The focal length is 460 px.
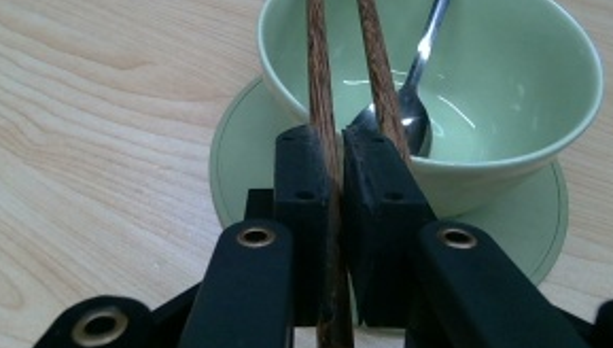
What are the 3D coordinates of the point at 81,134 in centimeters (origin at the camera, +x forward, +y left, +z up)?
(21.9, 10.9, 1.9)

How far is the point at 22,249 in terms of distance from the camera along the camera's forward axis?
18.2 centimetres

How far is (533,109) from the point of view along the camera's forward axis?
0.19m

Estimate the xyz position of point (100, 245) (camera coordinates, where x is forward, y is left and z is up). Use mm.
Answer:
(185, 83, -29)

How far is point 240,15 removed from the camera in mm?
284

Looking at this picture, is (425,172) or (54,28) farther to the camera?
(54,28)

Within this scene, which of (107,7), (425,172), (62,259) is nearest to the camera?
(425,172)

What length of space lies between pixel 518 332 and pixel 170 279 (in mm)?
146

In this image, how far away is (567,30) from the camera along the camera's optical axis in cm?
17.3

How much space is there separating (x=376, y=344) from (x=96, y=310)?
0.13 m

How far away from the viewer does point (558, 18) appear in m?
0.18

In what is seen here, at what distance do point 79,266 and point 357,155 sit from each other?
0.455 feet

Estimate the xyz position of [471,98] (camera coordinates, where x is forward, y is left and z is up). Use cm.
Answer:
(21.8, -7.8, 3.6)

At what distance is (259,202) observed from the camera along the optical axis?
91 millimetres

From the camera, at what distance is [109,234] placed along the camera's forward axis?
0.616 ft

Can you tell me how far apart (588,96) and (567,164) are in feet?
0.26

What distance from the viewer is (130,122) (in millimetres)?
226

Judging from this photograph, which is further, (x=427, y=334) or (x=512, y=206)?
(x=512, y=206)

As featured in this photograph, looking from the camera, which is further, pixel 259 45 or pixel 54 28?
pixel 54 28

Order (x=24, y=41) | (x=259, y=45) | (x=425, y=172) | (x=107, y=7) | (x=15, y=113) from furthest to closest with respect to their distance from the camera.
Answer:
(x=107, y=7), (x=24, y=41), (x=15, y=113), (x=259, y=45), (x=425, y=172)

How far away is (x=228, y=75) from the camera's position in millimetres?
250

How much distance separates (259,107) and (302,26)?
0.164 feet
